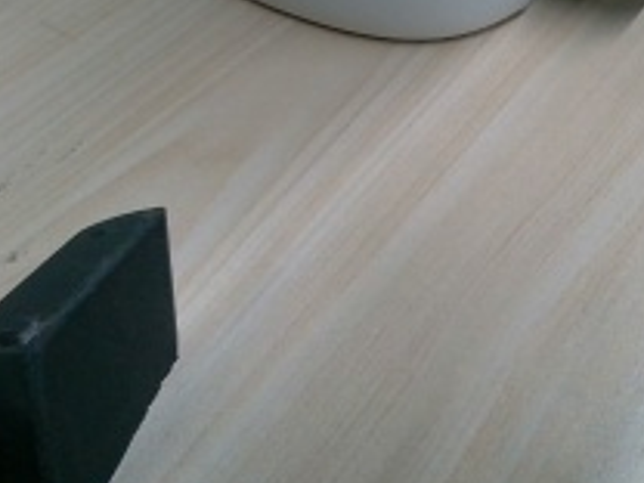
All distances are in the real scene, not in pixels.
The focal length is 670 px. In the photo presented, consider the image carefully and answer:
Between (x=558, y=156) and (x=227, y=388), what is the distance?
0.104 m

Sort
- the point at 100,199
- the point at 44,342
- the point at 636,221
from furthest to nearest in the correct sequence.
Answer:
the point at 100,199
the point at 636,221
the point at 44,342

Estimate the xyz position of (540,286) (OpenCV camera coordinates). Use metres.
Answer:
(0.052, 0.011, 0.157)

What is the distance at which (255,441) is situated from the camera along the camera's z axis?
147 mm

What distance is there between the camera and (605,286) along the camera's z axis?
6.11 inches

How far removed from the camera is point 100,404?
8.1 cm

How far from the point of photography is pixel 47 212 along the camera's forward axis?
0.610 ft

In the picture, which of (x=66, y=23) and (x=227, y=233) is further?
(x=66, y=23)

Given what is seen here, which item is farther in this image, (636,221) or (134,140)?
(134,140)

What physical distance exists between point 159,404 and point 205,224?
4.7 cm

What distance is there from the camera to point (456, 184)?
17.6 cm

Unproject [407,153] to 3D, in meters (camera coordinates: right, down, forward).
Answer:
(0.024, -0.024, 0.183)

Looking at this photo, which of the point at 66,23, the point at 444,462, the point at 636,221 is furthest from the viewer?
the point at 66,23

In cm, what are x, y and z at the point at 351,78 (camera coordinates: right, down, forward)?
(0.9, -4.9, 20.0)

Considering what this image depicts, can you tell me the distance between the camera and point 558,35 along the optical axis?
0.201m

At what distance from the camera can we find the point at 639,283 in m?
0.154

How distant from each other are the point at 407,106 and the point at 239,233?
6.1cm

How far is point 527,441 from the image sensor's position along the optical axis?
139 mm

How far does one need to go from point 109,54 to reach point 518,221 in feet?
0.456

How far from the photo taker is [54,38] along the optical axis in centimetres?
22.5

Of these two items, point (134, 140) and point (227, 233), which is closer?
point (227, 233)

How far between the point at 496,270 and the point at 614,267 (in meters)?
0.028

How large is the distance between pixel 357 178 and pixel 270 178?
0.024m
